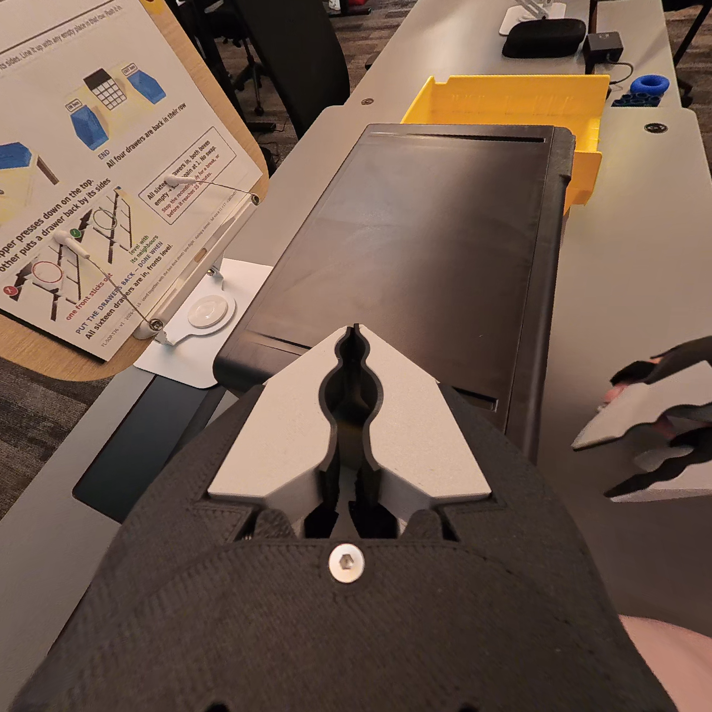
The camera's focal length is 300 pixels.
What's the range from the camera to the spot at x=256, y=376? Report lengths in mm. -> From the lens, the spot at x=256, y=376 is about 153 mm away.
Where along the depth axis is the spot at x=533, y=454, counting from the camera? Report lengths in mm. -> In camera coordinates, the spot at x=533, y=454 has a depth of 120 mm.
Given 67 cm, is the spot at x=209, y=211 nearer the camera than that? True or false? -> true
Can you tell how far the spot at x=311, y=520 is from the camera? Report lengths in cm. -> Measured from the camera, the spot at x=311, y=520 is 30.6 cm away.
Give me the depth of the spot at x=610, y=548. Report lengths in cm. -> The z-distance from the camera to the spot at x=610, y=548 is 26.6 cm.
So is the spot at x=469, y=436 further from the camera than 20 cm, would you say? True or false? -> false
